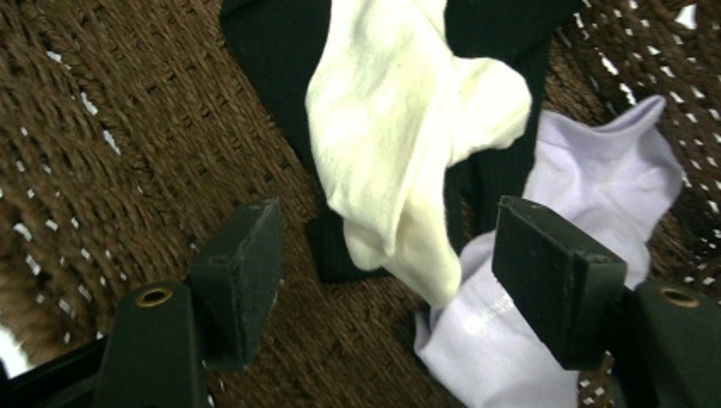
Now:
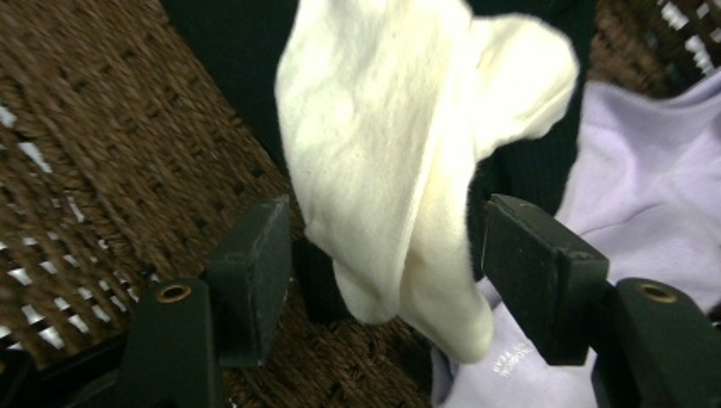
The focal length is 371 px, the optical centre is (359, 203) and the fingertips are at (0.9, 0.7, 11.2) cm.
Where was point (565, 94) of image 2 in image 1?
[523, 116]
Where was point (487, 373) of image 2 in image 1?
[459, 330]
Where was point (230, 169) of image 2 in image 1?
[263, 161]
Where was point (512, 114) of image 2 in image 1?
[483, 128]
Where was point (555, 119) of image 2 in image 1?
[516, 135]
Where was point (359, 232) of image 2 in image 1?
[369, 197]
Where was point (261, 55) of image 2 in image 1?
[295, 74]
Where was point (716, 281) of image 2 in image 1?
[638, 266]
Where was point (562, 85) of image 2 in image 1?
[520, 110]
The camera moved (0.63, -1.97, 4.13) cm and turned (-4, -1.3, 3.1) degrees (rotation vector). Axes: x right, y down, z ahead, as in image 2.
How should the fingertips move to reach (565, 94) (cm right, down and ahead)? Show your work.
Same point in image 1: (523, 116)
Lens distortion: small
Without the rotation = (523, 116) rotated by (4, 1.3, -3.1) degrees = (531, 78)
Shift in x = 531 - 565 = -34 px
Pixels from centre = 531 - 359 = 172 px
Depth = (focal length · move right - pixels from centre · move ahead) / shift = (371 · 0.63 - 172 · 4.13) / (-34) = (233.73 - 710.36) / (-34) = -476.63 / (-34) = 14.0 cm
Right of the camera = (x - centre x) · depth / focal length = (565 - 359) · 14.0 / 371 = 7.8 cm
Down from the camera = (y - centre y) · depth / focal length = (94 - 203) · 14.0 / 371 = -4.1 cm
Offset = (right, down, depth) - fingertips = (7.8, -4.1, 14.0) - (0.9, 0.7, 11.2) = (6.9, -4.8, 2.8) cm
Between the fingers? no
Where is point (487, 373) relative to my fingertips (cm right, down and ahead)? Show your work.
Same point in image 1: (459, 330)
Lens distortion: small
Without the rotation = (459, 330) rotated by (4, 1.3, -3.1) degrees = (472, 297)
Shift in y = 297 - 373 = -76 px
Pixels from centre = 297 - 203 = 94 px
Depth = (focal length · move down - pixels from centre · move ahead) / shift = (371 · (-1.97) - 94 · 4.13) / (-76) = (-730.87 - 388.22) / (-76) = -1119.09 / (-76) = 14.7 cm
Right of the camera = (x - centre x) · depth / focal length = (487 - 359) · 14.7 / 371 = 5.1 cm
Down from the camera = (y - centre y) · depth / focal length = (373 - 203) · 14.7 / 371 = 6.7 cm
Offset = (right, down, depth) - fingertips = (5.1, 6.7, 14.7) - (0.9, 0.7, 11.2) = (4.2, 6.0, 3.5) cm
Between the fingers? no
